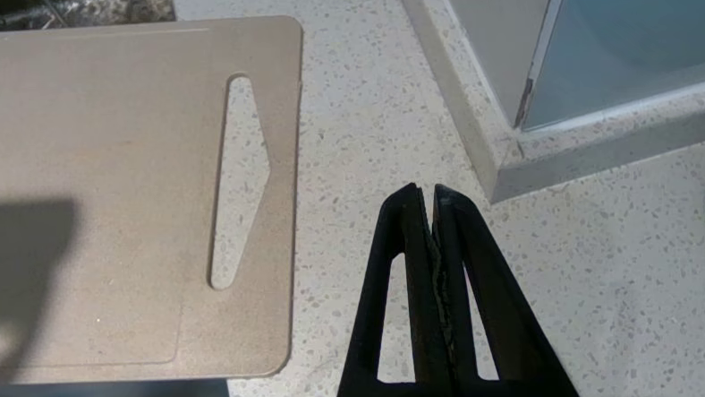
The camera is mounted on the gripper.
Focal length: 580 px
Tell me the distance from the viewpoint to pixel (x=268, y=334).

32.5 centimeters

Tell me the distance from the viewpoint to pixel (x=578, y=40).

25.4 centimeters

Tell me the distance from the viewpoint to pixel (x=573, y=135).

31.8 centimeters

Tell me the distance from the viewpoint to pixel (x=571, y=134).

31.8 centimeters

Tell me the distance from the viewpoint to pixel (x=225, y=330).

33.1 centimeters

Tell me the distance from the viewpoint to pixel (x=251, y=314).

33.2 centimeters

